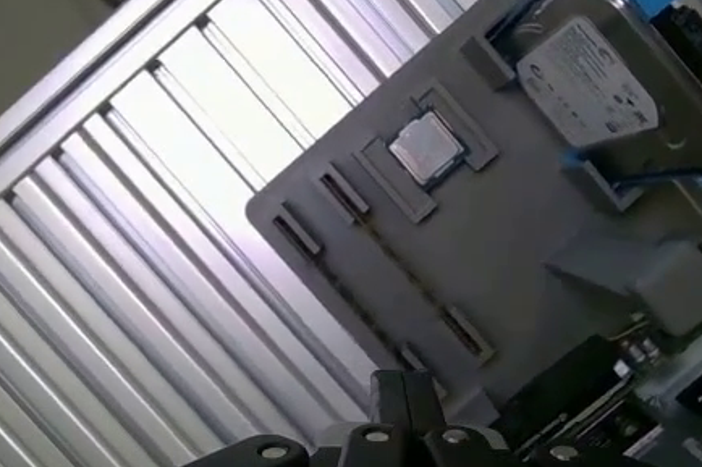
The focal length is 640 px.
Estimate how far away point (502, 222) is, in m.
0.377
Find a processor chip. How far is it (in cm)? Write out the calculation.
Location: (427, 149)
Edges: (406, 125), (446, 170)
Span in the image = sqrt((446 - 406)**2 + (170 - 125)**2) = 60 px
Real span ~ 3.4 cm
Depth = focal length * real span / span in the image = 640 * 3.4 / 60 = 36.3 cm
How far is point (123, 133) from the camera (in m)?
0.382
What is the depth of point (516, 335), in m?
0.381
